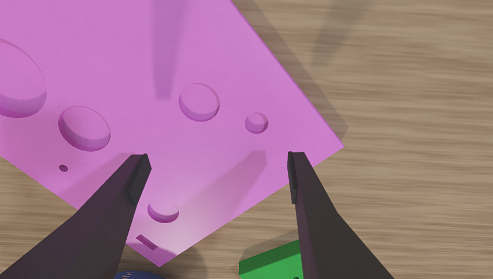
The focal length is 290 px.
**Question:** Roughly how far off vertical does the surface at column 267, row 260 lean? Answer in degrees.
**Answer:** Around 0 degrees

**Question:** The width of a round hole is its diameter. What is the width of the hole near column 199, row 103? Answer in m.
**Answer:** Around 0.024 m

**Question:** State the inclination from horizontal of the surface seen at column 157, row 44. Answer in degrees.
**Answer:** Around 0 degrees

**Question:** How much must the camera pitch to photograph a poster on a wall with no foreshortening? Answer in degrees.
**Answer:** Around 63 degrees

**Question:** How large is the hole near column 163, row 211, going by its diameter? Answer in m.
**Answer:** Around 0.022 m

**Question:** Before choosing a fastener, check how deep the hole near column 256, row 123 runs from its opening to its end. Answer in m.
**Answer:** Around 0.004 m

